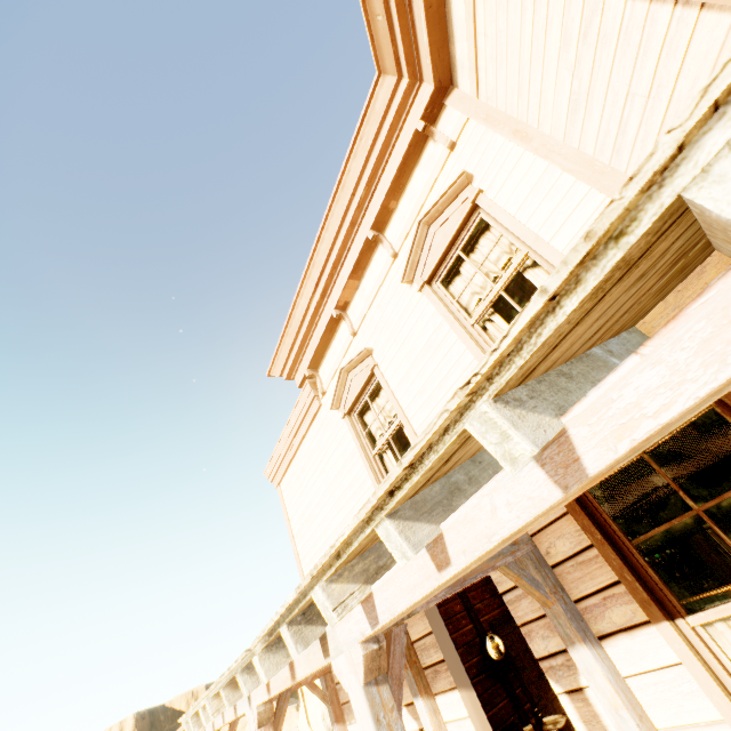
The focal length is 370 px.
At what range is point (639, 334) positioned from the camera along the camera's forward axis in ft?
8.24

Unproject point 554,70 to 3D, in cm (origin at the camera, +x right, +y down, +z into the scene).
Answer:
(146, -228, 282)

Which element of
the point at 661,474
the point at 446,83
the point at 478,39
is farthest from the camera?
the point at 446,83

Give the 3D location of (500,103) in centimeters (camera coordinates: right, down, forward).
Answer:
(132, -256, 356)

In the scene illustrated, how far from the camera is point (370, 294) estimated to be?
539 cm

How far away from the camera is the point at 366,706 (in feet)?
6.35

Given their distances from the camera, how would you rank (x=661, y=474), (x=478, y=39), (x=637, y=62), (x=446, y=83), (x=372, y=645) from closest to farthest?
(x=372, y=645)
(x=637, y=62)
(x=661, y=474)
(x=478, y=39)
(x=446, y=83)

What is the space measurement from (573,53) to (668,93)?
2.64ft

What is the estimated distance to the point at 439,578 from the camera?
1510 millimetres

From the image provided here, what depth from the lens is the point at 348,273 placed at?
5543mm

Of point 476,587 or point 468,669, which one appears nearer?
point 468,669

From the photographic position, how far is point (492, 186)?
368cm

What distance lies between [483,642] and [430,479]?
27.4 feet

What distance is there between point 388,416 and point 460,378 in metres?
1.74

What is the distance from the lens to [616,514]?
9.62 feet

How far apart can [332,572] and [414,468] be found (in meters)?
0.90

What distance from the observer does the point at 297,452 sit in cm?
753

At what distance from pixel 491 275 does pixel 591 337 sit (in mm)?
2697

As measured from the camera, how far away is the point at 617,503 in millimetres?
2912

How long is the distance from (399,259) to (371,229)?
0.65 metres

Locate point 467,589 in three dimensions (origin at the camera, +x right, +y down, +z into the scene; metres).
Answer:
(2.33, 5.11, 8.32)

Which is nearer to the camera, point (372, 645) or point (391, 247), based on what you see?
point (372, 645)
